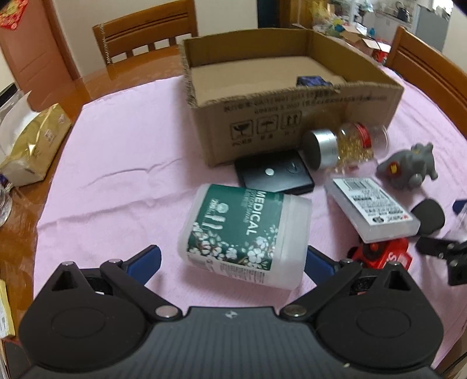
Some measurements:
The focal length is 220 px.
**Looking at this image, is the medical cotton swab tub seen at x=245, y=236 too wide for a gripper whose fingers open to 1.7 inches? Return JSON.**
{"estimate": true}

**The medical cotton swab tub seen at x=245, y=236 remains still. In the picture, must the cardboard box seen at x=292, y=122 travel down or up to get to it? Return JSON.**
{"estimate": "down"}

